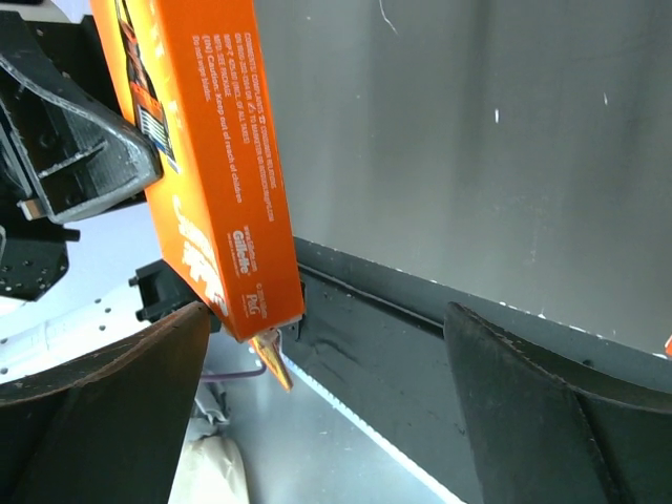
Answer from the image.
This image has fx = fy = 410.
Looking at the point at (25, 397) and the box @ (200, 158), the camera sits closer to the point at (25, 397).
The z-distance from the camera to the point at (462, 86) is 273 mm.
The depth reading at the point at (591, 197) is 215 mm.
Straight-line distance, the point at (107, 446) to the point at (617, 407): 91 mm.
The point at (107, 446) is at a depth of 81 mm.
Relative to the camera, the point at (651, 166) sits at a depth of 192 mm.
